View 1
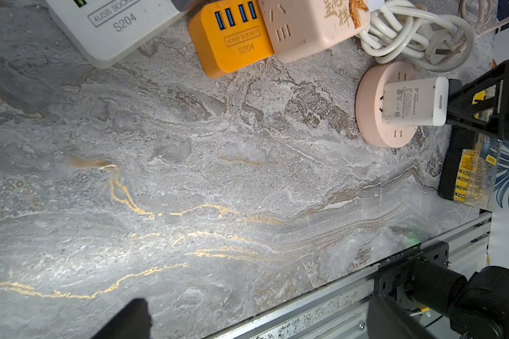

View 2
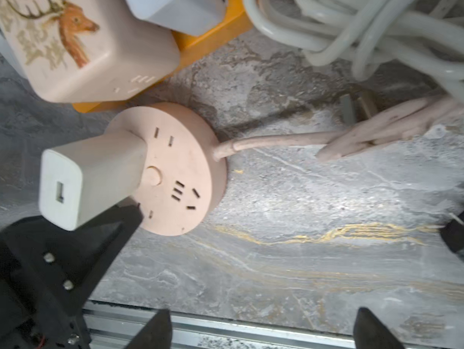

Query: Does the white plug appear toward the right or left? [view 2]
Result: left
